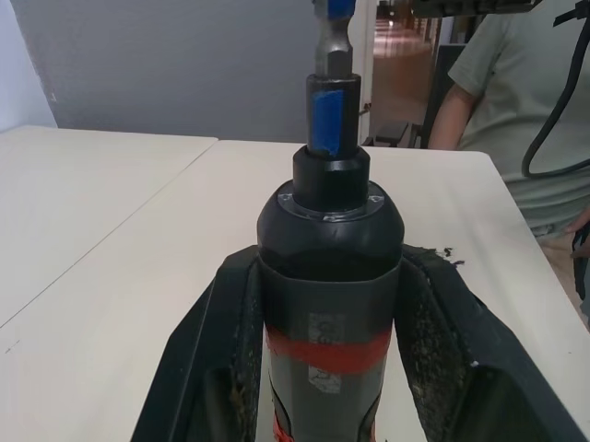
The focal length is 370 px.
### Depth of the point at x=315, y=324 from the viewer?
Approx. 3.0 inches.

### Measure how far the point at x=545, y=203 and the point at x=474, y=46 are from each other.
Approx. 15.5 inches.

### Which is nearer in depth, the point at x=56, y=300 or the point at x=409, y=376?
The point at x=409, y=376.

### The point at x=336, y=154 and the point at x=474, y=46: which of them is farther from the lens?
The point at x=474, y=46.

